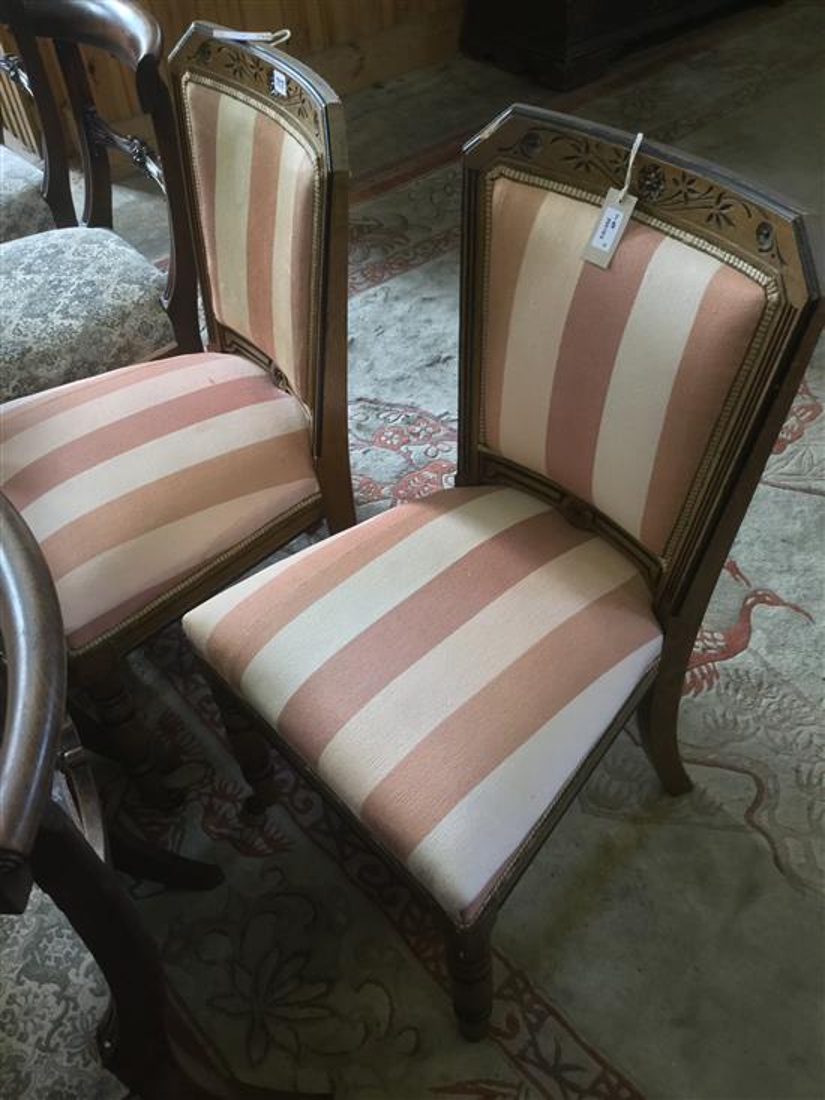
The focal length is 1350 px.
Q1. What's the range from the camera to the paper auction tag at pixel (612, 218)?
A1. 118.6 centimetres.

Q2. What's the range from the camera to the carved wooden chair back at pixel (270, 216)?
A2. 144.6 centimetres.

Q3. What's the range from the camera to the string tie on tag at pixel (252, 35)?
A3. 142.9 centimetres.

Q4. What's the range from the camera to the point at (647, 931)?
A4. 147.5 centimetres.

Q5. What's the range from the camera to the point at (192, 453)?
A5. 152.5 centimetres.

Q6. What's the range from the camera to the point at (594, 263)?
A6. 120.8 centimetres.

